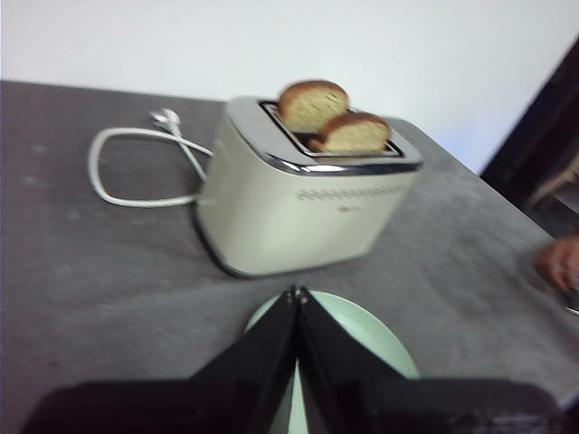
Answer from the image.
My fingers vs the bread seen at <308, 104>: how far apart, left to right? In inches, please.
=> Close to 0.6 inches right.
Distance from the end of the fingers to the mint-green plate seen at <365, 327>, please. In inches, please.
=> My estimate: 15.3 inches.
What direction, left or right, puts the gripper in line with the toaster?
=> That's left.
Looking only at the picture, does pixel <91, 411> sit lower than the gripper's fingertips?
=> Yes.
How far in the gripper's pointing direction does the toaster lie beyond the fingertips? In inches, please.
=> Looks like 11.5 inches.
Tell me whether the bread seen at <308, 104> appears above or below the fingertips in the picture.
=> In the picture, the bread seen at <308, 104> is above the fingertips.
